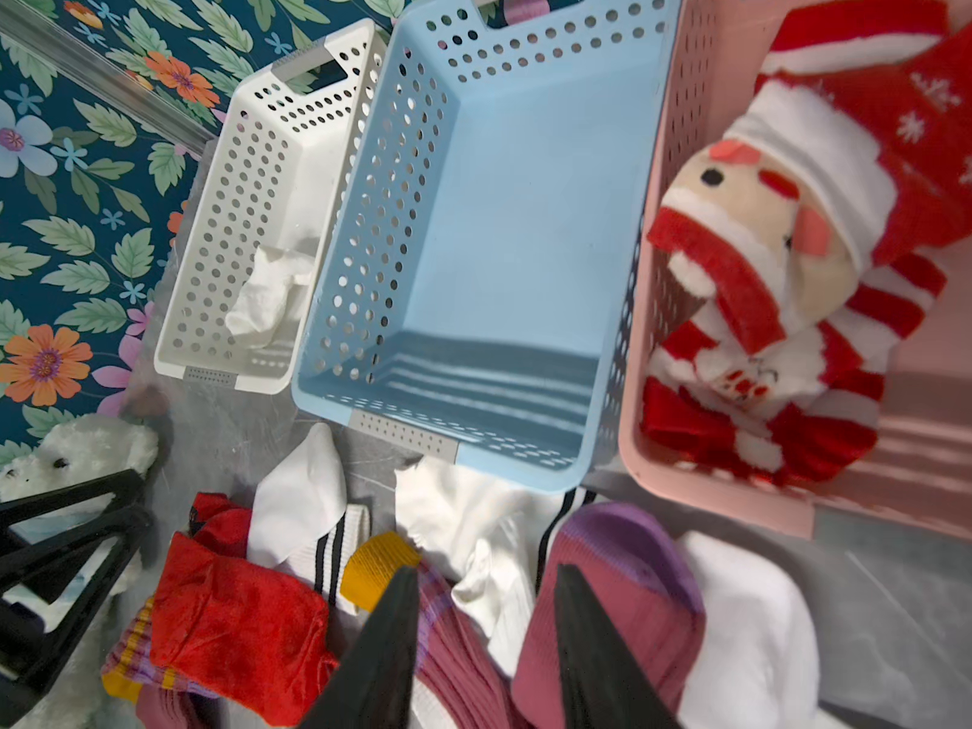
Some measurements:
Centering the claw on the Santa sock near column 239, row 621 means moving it 19 centimetres to the left and 23 centimetres down.
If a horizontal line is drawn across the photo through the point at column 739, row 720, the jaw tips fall above it.
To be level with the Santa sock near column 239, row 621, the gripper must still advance 14 centimetres.
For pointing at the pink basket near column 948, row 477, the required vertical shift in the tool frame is down.
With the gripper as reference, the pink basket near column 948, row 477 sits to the right.
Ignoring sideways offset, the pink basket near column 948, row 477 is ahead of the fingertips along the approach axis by 7 centimetres.
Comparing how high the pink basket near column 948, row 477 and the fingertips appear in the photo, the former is higher.
